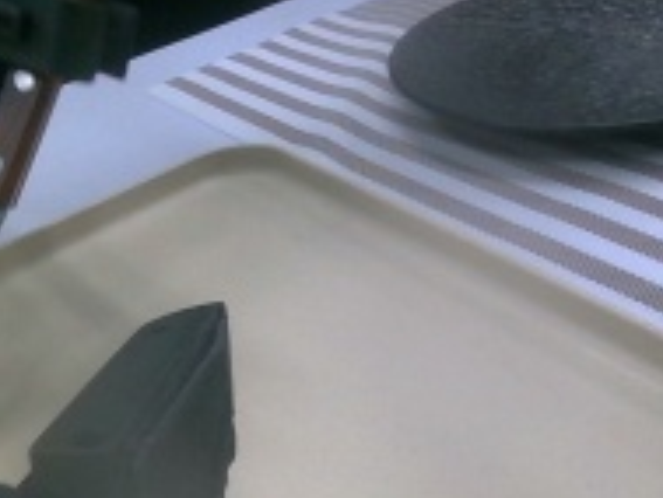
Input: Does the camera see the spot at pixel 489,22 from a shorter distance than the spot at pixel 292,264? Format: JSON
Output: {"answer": false}
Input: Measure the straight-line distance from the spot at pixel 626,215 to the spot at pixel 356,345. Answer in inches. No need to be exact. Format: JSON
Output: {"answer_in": 5}
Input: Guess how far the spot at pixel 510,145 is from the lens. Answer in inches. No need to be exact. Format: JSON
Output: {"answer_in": 13}
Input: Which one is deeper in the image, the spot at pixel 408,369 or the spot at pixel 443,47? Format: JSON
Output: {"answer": "spot at pixel 443,47"}
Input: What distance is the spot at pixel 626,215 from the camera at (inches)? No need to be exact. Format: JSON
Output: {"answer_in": 11}
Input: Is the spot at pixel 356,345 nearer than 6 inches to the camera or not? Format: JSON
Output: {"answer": false}
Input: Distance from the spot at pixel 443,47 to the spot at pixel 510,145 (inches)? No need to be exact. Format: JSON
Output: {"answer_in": 4}
